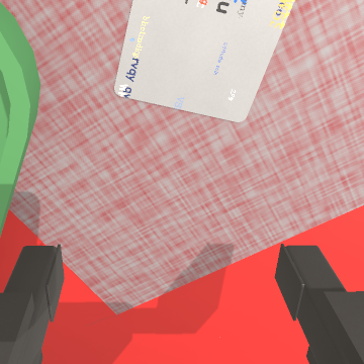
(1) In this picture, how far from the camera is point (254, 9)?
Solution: Approx. 0.143 m.
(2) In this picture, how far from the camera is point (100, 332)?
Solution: Approx. 0.233 m.
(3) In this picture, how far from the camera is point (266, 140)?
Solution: Approx. 0.173 m.
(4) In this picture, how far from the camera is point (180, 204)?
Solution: Approx. 0.186 m.
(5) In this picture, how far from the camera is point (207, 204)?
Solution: Approx. 0.188 m.
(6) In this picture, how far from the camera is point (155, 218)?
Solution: Approx. 0.189 m.
